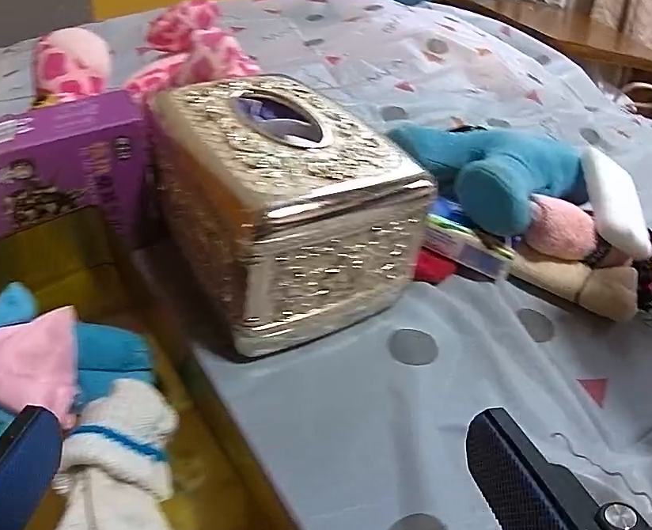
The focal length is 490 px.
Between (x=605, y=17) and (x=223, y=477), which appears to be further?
(x=605, y=17)

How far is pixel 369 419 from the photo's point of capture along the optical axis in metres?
0.251

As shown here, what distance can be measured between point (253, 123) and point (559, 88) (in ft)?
2.117

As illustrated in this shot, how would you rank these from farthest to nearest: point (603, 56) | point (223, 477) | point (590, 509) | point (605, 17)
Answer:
point (605, 17), point (603, 56), point (223, 477), point (590, 509)

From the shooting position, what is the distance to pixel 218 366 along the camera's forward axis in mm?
267

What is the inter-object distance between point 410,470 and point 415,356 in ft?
0.250

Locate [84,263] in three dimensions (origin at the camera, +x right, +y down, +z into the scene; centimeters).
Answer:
(-16.5, -0.1, 30.4)

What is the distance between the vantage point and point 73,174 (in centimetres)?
27.4

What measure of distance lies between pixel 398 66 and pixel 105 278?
0.494 m

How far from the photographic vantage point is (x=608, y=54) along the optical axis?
37.68 inches

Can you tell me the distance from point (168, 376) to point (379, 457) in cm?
12.3

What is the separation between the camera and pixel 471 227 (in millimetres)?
339

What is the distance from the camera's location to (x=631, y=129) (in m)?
0.621

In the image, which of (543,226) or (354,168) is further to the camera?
(543,226)

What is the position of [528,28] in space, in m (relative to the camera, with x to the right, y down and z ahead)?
(0.488, -0.542, 0.966)

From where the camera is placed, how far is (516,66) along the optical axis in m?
0.676

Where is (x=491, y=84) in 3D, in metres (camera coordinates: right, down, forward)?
(0.234, -0.246, 0.611)

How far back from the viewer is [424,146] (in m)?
0.393

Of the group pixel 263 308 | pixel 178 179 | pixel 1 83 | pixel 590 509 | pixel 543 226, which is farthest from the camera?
pixel 1 83

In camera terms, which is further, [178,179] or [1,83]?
[1,83]

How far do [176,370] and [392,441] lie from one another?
0.122 m

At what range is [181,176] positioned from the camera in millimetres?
264

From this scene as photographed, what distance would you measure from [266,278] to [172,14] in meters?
0.280
